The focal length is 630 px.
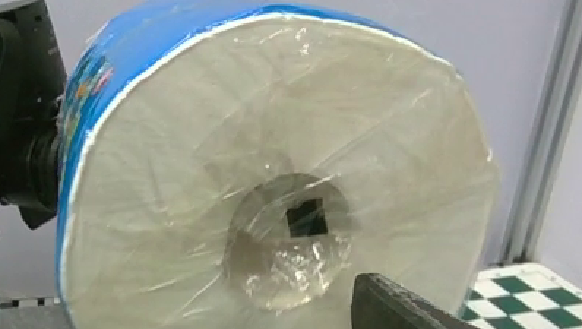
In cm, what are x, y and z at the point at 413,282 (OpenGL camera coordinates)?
(3.0, -3.0, -16.5)

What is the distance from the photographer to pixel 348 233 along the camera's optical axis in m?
0.152

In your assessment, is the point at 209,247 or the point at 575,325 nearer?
the point at 209,247

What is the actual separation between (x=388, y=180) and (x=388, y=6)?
64.4 cm

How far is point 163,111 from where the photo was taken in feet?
0.424

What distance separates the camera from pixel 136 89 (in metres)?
0.126

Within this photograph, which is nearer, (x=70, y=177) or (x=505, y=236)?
(x=70, y=177)

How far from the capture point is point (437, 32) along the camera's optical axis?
0.794 meters

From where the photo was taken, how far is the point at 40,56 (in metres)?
0.322

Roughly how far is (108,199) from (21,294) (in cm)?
68.0

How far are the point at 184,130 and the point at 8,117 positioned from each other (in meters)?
0.226

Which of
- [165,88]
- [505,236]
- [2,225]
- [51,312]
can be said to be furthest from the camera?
[505,236]

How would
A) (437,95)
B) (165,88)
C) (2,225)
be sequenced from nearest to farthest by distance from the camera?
(165,88), (437,95), (2,225)

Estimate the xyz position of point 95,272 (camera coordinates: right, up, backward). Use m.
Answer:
(-0.043, -0.024, -0.135)

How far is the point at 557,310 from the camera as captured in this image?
765mm

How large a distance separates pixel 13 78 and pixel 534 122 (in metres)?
0.723

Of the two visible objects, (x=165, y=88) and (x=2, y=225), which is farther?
(x=2, y=225)

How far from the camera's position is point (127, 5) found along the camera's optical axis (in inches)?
26.07

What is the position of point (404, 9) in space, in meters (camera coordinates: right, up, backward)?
(0.124, 0.176, -0.771)

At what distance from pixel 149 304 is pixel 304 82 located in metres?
0.061

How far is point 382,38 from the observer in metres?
0.142

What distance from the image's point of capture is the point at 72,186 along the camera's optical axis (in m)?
0.128
